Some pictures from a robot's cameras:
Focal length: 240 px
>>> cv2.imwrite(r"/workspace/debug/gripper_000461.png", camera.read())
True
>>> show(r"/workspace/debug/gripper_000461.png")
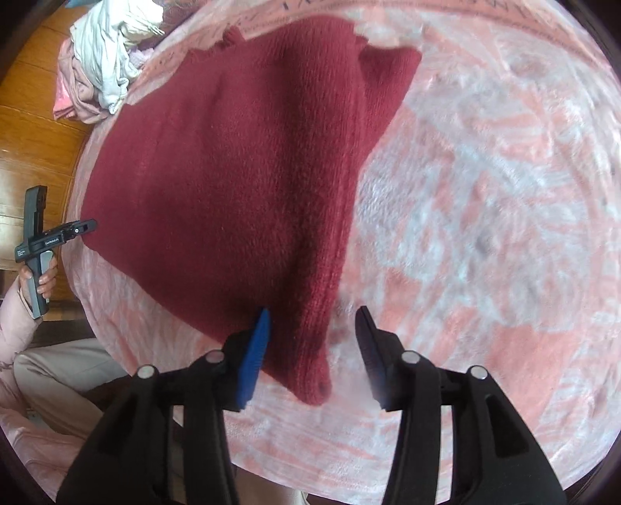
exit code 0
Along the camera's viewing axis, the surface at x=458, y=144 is 11.7 cm out.
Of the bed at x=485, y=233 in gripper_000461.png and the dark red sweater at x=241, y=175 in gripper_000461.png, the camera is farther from the dark red sweater.
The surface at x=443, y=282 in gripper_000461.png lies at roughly 11.7 cm from the camera.
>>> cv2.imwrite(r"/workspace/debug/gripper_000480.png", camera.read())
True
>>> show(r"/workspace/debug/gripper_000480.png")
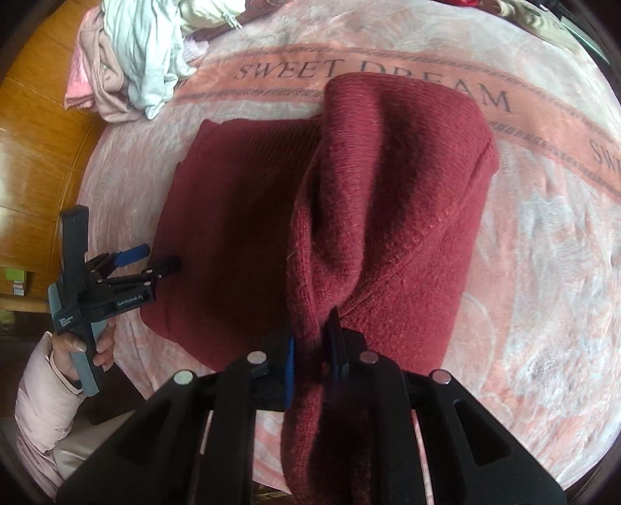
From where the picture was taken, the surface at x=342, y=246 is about 12.0 cm away.
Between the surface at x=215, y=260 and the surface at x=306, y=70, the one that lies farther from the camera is the surface at x=306, y=70.
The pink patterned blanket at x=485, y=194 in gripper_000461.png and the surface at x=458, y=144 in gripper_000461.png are 3.6 cm apart.
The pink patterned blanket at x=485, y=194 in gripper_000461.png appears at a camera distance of 11.0 cm.
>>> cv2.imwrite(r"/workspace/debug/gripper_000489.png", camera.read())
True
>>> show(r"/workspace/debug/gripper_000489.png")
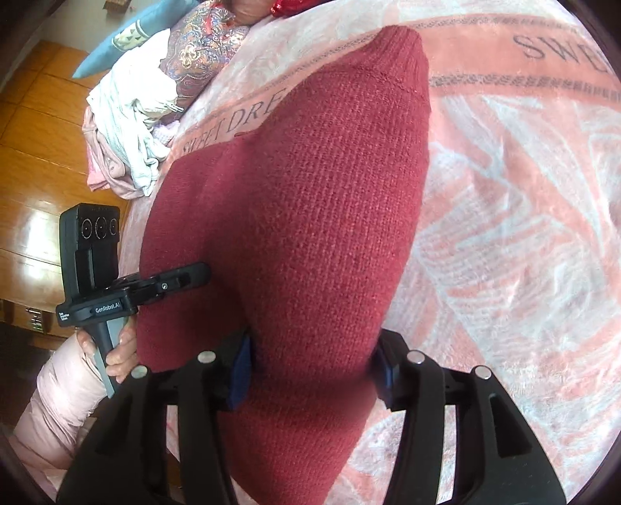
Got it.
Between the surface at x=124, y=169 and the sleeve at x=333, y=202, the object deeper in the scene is the surface at x=124, y=169.
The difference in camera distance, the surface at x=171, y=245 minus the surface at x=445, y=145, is 5.8 cm.
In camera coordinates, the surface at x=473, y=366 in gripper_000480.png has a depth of 16.2 cm.
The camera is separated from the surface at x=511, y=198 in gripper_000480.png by 16.9 cm.
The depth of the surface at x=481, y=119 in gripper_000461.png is 11.0 cm.
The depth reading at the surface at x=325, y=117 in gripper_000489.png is 9.6 cm.
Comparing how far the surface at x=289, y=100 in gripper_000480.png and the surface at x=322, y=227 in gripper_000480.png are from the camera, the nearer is the surface at x=322, y=227 in gripper_000480.png.
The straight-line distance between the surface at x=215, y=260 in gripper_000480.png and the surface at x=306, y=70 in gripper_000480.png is 28.3 cm.
